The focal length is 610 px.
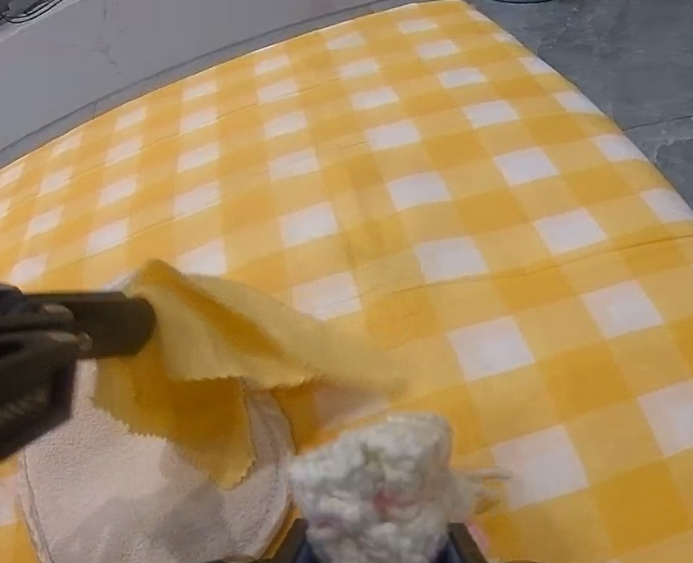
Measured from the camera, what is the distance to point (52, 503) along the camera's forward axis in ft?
0.763

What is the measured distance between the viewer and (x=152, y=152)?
0.418 meters

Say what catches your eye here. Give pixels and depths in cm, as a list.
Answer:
- yellow checked cloth [473, 183]: 31.2 cm

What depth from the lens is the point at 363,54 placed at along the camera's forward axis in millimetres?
443

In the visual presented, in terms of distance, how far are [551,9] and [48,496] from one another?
1476 mm

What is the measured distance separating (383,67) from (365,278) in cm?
20.6

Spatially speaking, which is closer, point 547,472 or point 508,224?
point 547,472

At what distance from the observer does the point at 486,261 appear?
273 mm

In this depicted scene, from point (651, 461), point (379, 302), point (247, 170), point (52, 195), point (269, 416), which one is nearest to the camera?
point (651, 461)

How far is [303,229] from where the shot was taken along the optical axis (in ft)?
1.039

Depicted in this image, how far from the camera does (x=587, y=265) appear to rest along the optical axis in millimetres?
259

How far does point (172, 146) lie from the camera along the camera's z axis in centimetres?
41.5

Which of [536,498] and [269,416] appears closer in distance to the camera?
[536,498]

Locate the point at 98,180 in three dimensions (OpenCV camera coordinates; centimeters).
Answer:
(-17.7, -7.8, 41.5)

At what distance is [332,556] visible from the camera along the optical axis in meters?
0.105

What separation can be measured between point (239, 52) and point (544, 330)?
1.445 m

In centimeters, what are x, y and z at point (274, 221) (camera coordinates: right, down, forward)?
(-3.8, -3.2, 32.7)

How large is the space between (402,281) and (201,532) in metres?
0.139
